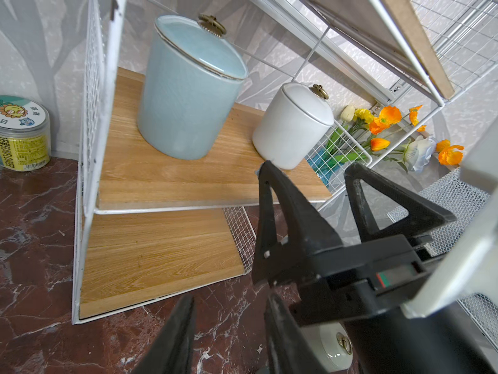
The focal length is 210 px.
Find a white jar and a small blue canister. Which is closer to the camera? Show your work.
White jar: pixel (296, 121), depth ≈ 23.3 cm
Small blue canister: pixel (197, 72), depth ≈ 14.8 cm
Compare the depths: 14.8 < 23.3
Answer: small blue canister
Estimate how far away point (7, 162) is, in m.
0.343
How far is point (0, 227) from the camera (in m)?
0.302
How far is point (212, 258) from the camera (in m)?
0.430
